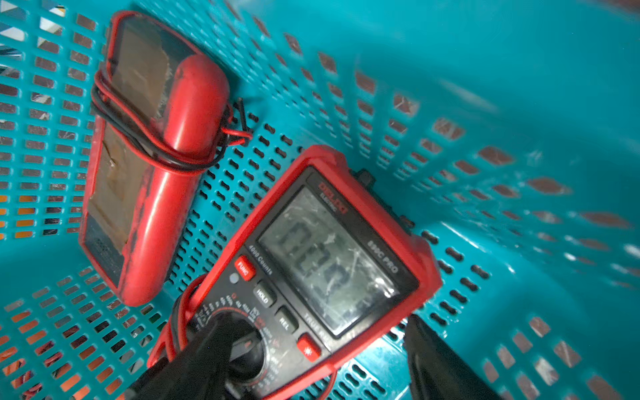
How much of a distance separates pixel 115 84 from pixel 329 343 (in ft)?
0.612

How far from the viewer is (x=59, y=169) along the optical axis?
0.561 feet

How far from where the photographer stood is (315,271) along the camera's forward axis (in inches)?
3.98

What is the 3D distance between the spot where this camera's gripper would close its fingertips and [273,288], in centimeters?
2.6

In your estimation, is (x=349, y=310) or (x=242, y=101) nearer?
(x=349, y=310)

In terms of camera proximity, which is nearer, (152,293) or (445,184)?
(445,184)

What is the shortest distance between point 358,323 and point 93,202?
0.210 meters

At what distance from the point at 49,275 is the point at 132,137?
157mm

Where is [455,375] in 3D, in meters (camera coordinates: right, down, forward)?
(0.039, 0.046, 0.062)

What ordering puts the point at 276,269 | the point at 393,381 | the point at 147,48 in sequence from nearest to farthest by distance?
the point at 276,269
the point at 147,48
the point at 393,381

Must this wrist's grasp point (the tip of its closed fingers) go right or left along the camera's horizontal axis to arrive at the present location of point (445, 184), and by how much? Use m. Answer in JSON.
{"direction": "right", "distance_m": 0.049}

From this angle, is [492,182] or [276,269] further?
[276,269]

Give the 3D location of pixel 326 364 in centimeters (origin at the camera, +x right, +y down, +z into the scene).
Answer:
(0.5, 6.9, 10.0)

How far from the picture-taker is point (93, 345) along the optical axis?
0.169m

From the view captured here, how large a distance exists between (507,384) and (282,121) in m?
0.177

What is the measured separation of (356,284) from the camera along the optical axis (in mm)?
95

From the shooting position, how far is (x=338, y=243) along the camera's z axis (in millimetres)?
97

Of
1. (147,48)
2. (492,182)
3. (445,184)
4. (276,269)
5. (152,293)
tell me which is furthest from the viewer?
(152,293)

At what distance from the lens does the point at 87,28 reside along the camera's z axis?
0.144 metres

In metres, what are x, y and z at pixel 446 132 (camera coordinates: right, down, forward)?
(0.031, -0.014, 0.052)

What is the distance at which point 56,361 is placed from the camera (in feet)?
0.513

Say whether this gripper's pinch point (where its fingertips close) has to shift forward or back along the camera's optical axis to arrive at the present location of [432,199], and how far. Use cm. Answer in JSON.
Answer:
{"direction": "forward", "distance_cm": 2.4}

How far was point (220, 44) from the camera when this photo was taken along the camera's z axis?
104mm

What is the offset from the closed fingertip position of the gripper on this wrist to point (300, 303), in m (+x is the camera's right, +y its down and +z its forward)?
(-0.007, -0.005, 0.009)

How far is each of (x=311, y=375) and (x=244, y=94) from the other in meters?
0.162

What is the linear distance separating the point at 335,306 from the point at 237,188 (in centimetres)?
11.3

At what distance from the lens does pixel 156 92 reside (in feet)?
0.421
